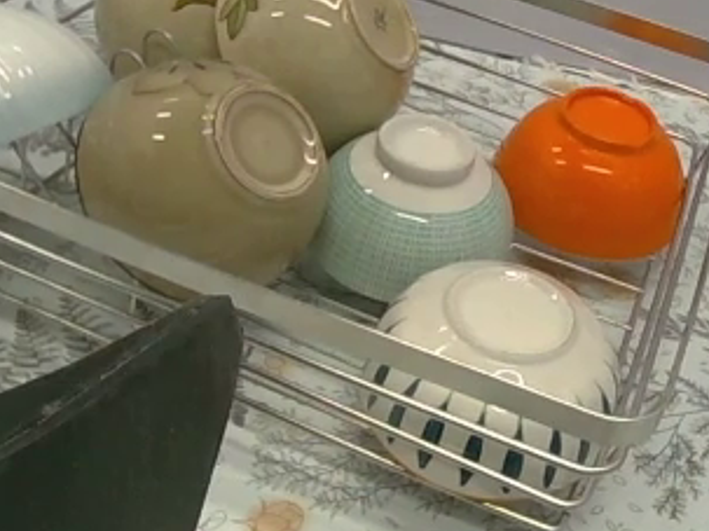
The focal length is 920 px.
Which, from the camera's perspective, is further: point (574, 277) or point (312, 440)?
point (574, 277)

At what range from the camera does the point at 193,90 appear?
1.270 feet

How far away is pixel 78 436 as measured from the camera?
0.333 feet

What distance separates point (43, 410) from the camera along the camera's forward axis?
102 millimetres

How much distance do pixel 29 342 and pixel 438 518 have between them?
0.20 m

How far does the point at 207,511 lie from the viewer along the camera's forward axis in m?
0.39

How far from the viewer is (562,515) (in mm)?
379

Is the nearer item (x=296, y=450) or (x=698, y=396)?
(x=296, y=450)

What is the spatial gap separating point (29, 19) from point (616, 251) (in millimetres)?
305

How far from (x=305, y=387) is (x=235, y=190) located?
0.10 m

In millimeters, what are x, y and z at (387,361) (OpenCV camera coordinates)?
(12, 33, 323)

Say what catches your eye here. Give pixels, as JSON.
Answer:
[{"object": "striped bowl", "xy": [490, 354]}]

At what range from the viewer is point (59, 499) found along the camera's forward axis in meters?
0.10

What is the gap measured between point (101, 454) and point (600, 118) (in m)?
0.42

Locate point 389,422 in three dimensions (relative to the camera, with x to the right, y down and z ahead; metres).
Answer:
(0.015, 0.062, 0.373)

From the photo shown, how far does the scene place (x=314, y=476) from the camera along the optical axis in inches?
16.01

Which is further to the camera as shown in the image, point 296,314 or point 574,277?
point 574,277

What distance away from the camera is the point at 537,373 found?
1.159 feet
